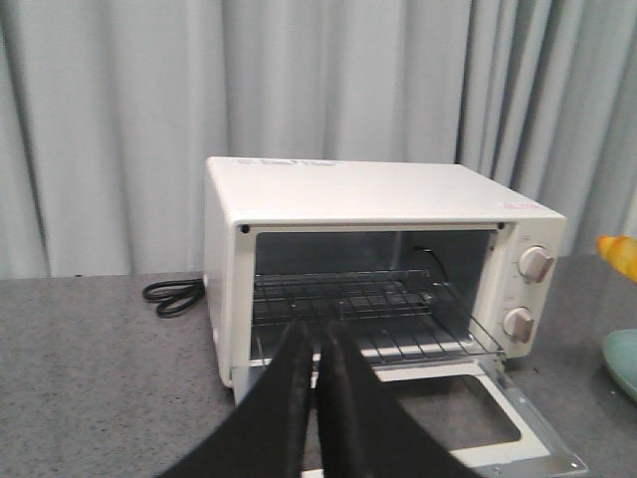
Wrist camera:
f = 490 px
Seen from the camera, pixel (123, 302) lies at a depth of 644 mm.
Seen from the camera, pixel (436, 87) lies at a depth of 789 mm.
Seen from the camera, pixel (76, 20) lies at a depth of 578 mm.
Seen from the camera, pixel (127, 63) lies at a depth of 626 mm.
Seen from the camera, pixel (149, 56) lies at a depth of 628 mm.
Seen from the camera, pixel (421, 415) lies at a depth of 507 mm.
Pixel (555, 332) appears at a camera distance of 689 mm.
